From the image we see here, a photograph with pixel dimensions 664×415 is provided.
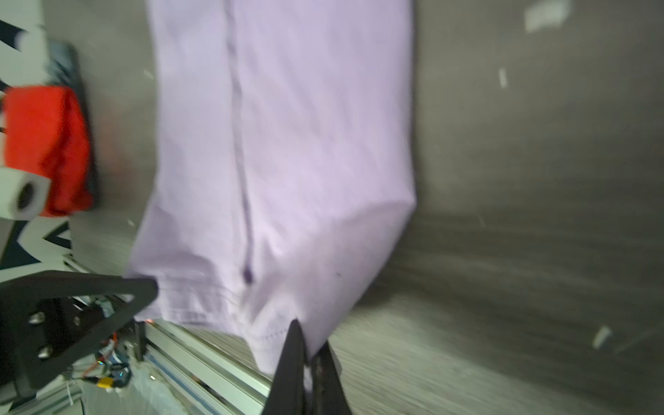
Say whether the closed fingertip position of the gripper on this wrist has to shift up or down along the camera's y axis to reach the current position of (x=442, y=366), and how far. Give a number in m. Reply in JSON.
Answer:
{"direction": "down", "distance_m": 0.024}

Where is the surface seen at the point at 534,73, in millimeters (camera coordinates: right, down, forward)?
(82, -48, 88)

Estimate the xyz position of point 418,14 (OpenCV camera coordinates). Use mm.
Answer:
(45, -82, 104)

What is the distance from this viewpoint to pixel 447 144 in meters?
0.105

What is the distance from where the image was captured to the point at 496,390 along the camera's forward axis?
0.105 meters

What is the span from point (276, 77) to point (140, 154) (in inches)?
9.07

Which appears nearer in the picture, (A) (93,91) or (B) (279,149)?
(B) (279,149)

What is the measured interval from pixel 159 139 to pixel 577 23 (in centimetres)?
29.0

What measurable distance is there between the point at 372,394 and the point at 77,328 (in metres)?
0.204

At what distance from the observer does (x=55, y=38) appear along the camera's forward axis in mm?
415

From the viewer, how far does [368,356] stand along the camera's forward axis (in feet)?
0.455

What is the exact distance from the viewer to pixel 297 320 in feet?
0.300

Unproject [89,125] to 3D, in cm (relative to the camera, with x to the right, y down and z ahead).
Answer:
(-36.4, -12.5, 36.7)

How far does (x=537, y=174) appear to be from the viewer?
0.297ft

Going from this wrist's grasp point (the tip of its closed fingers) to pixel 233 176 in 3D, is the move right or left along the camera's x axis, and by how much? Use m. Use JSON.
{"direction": "left", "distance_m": 0.063}

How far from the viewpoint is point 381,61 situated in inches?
4.37

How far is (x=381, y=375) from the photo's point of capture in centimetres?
13.6

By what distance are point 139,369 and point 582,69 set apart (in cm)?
50.2

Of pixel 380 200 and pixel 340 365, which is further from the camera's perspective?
pixel 340 365

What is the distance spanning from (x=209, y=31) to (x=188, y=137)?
0.257 feet

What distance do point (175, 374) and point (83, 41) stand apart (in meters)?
0.457

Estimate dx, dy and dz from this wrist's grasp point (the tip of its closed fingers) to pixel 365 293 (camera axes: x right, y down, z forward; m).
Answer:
(0.028, -0.004, 0.041)

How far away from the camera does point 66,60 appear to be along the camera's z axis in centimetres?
35.8

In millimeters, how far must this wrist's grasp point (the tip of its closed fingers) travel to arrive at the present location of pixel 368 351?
61

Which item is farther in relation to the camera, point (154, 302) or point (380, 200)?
point (154, 302)

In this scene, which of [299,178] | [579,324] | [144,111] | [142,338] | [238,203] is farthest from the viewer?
[142,338]

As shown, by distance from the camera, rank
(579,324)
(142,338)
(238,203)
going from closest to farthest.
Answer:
(579,324), (238,203), (142,338)
